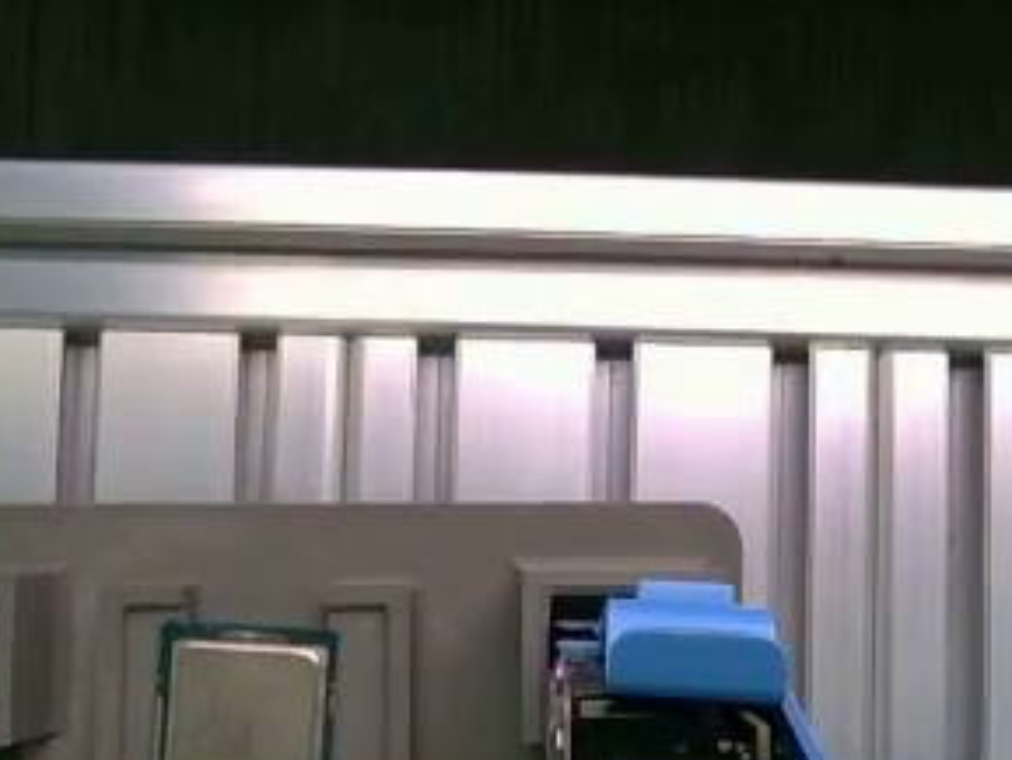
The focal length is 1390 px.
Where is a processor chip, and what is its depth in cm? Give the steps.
Position in the image: (239, 684)
Edge pixels: (162, 711), (330, 720)
Size in pixels = √((330 − 162)² + (720 − 711)²) = 168 px
Physical size ≈ 3.5 cm
Depth = focal length × physical size ÷ size in pixels = 1390 × 3.5 ÷ 168 = 29.0 cm
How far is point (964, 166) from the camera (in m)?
1.148
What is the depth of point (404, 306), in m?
0.311
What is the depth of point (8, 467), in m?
0.305
